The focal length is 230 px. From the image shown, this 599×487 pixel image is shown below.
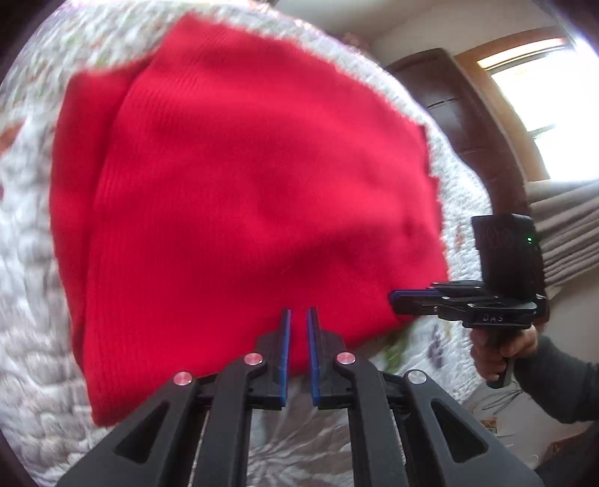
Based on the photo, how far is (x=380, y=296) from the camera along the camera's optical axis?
19.1 cm

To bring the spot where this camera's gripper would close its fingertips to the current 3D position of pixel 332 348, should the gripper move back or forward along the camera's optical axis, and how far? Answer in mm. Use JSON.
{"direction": "back", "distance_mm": 43}

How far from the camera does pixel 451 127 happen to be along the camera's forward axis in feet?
3.12

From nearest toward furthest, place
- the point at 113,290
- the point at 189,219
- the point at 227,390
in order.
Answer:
the point at 227,390, the point at 113,290, the point at 189,219

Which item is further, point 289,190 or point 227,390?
point 289,190

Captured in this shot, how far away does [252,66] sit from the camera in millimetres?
135

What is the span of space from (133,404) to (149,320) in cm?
5.0

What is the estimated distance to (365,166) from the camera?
19.6 cm

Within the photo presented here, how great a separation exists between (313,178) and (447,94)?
4.872ft

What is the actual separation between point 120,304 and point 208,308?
45mm

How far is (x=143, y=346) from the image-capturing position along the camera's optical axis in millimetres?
85

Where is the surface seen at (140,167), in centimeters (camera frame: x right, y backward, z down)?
(-8.0, -9.2, -4.4)

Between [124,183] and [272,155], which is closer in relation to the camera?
[124,183]

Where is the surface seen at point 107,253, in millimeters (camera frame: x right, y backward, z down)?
(-89, -81, 0)

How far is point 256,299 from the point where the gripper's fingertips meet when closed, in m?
0.03

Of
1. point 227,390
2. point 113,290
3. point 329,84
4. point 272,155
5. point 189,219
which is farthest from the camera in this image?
point 329,84

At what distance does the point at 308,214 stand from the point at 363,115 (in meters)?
0.16

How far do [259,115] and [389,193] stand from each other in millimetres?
150

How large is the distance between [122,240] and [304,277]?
107 mm

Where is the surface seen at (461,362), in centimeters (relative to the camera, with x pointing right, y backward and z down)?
(33.9, -35.5, 22.7)

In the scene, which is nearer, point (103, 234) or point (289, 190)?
point (103, 234)

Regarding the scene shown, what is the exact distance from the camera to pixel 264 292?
12.7 cm

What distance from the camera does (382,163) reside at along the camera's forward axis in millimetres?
217

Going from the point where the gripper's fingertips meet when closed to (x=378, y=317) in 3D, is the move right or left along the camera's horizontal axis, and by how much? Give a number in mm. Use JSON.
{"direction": "right", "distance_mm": 69}

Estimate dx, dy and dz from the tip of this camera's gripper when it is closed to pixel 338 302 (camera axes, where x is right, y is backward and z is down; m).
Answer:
(0.029, -0.032, 0.000)

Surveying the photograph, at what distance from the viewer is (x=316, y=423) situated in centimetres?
14.5

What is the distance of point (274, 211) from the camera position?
13.4cm
